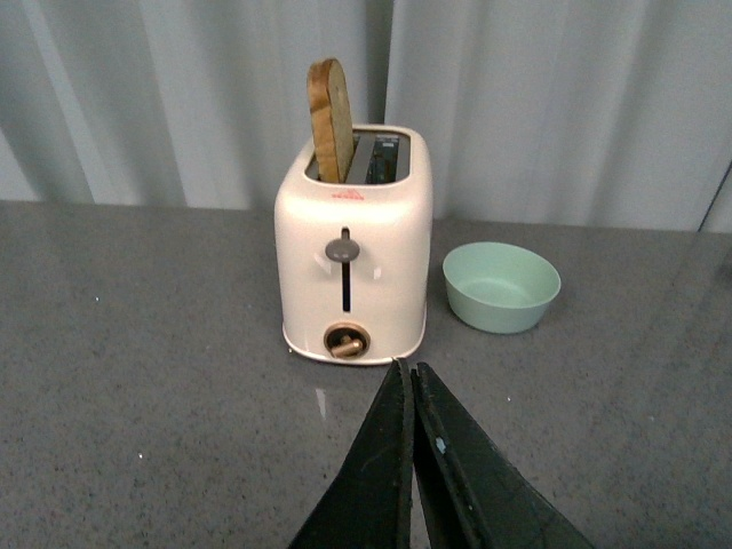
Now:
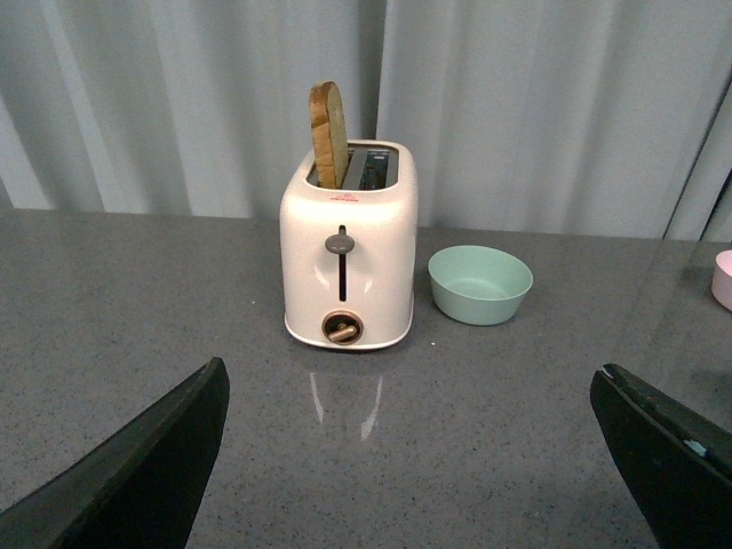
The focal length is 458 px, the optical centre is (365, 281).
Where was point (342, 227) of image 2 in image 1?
[345, 229]
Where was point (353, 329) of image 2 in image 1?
[359, 344]
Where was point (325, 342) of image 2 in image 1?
[327, 356]
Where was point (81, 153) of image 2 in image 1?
[66, 141]
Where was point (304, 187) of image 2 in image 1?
[303, 181]
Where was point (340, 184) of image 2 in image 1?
[343, 177]
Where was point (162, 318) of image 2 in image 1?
[150, 325]
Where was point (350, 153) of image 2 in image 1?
[355, 140]
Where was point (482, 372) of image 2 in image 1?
[504, 390]
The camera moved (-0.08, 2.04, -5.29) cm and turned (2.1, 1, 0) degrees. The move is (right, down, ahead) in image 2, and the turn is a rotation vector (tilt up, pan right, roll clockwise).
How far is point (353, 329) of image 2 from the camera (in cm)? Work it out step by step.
Match in image 1: (359, 344)
Lens distortion: small
Corrected for the turn = (359, 344) rotated by (-2.1, -1, 0) degrees = (351, 361)
Disparity in y = 361 - 329 = 32 px
Pixels from centre = 361 - 281 = 80 px
Depth = (focal length * move down - pixels from centre * move ahead) / disparity = (458 * 2.04 - 80 * (-5.29)) / 32 = (934.32 - (-423.2)) / 32 = 1357.52 / 32 = 42.4 cm
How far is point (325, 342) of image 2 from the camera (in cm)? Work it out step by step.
Match in image 1: (327, 356)
Lens distortion: small
Corrected for the turn = (327, 356) rotated by (-2.1, -1, 0) degrees = (319, 373)
Disparity in y = 373 - 342 = 31 px
Pixels from centre = 373 - 281 = 92 px
Depth = (focal length * move down - pixels from centre * move ahead) / disparity = (458 * 2.04 - 92 * (-5.29)) / 31 = (934.32 - (-486.68)) / 31 = 1421 / 31 = 45.8 cm
